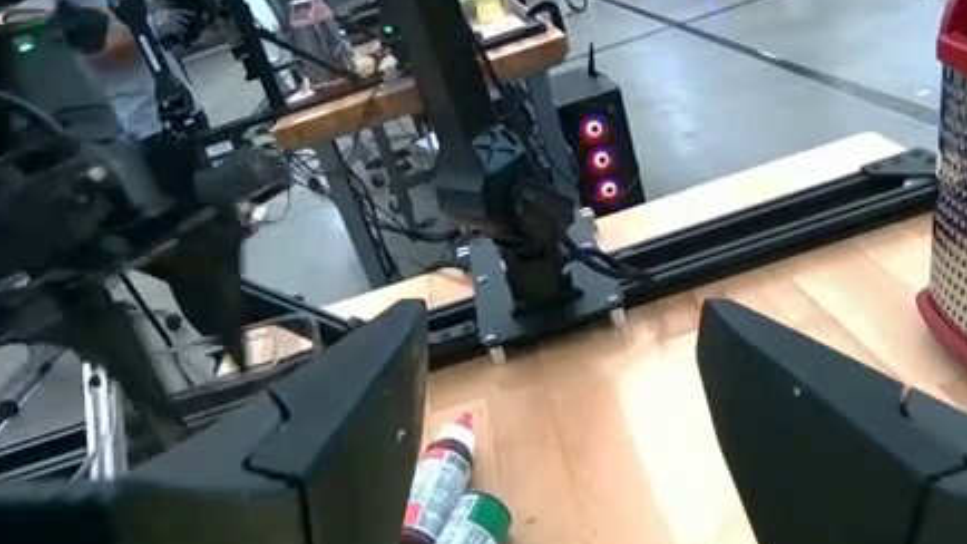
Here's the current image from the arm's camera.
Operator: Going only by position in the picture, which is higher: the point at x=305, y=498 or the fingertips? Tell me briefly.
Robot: In the picture, the fingertips appear higher than the point at x=305, y=498.
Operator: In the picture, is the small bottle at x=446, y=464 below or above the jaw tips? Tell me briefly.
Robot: In the picture, the small bottle at x=446, y=464 is below the jaw tips.
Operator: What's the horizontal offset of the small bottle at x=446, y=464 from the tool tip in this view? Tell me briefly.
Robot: Maybe 4.9 cm left.
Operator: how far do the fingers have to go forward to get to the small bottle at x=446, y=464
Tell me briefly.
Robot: Around 28.4 cm forward.
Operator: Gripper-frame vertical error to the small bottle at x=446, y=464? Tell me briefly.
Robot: That's 26.5 cm down, gripper frame.
